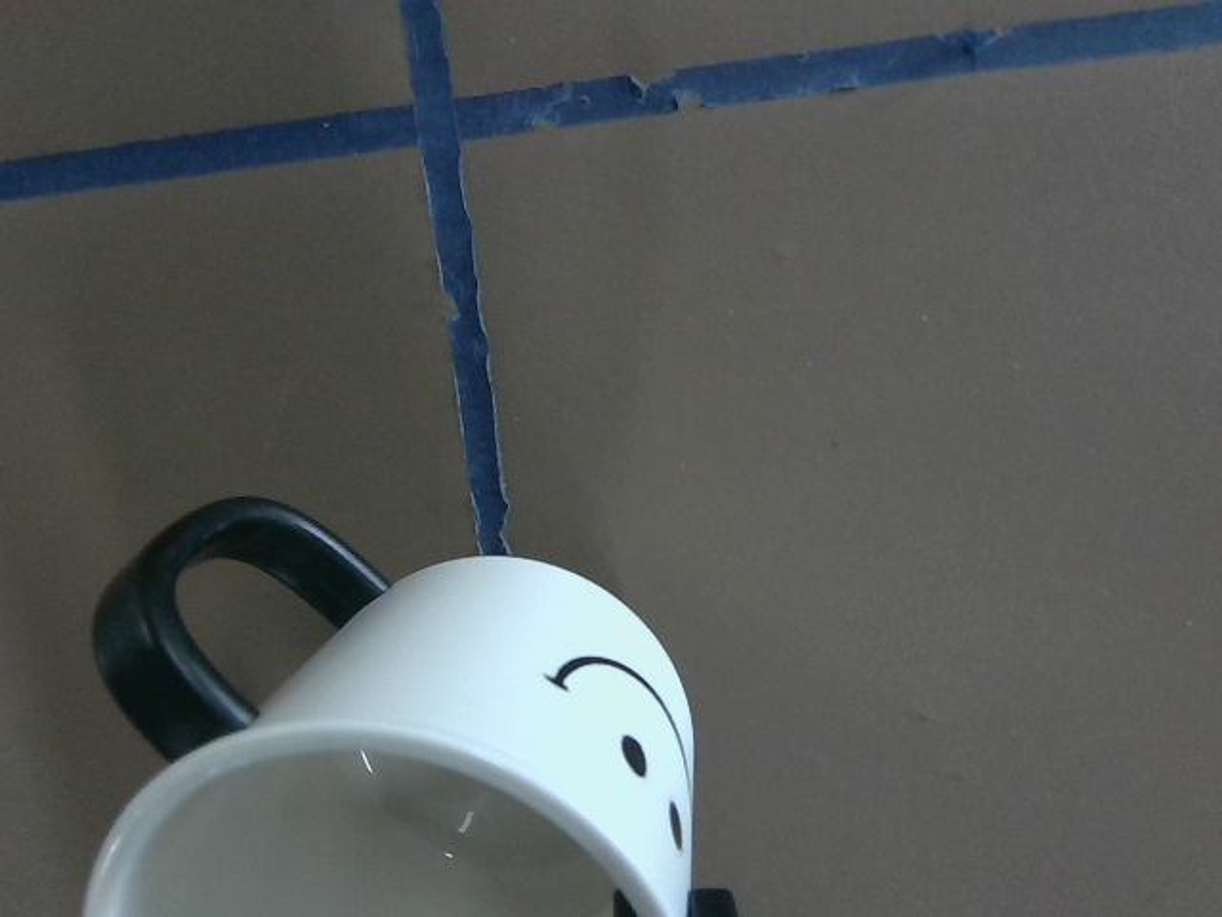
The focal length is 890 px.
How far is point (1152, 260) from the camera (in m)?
0.213
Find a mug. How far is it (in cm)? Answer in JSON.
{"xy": [478, 753], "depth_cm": 11.4}
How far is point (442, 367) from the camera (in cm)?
22.3
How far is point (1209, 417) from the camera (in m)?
0.219
